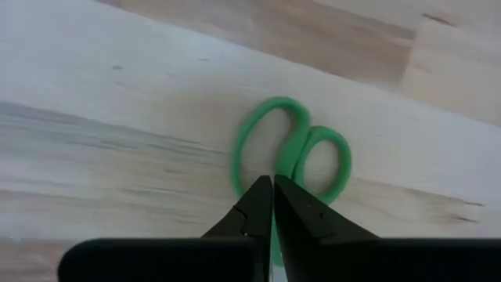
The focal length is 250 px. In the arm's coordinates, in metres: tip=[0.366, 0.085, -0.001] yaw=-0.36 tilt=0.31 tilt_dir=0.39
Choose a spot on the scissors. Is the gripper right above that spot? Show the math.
Scissors: pixel (307, 135)
Going straight down, the gripper lands at: (270, 182)
Offset right in the picture ≈ 0.016 m
Offset up in the picture ≈ 0.022 m
Picture right, in the arm's axes = (cos(yaw), sin(yaw)) = (cos(-0.36), sin(-0.36)) = (0.936, -0.352)
Picture up, in the arm's axes = (-sin(yaw), cos(yaw)) = (0.352, 0.936)
Move = offset right × picture right + offset up × picture up = 0.016 × (0.936, -0.352) + 0.022 × (0.352, 0.936) = (0.023, 0.015) m
Target = tip + move = (0.366, 0.085) + (0.023, 0.015) = (0.389, 0.100) m
Distance to move = √(0.023² + 0.015²) = 0.027 m
Lined up (within 0.02 m)? 0.027 ≥ 0.02, so no
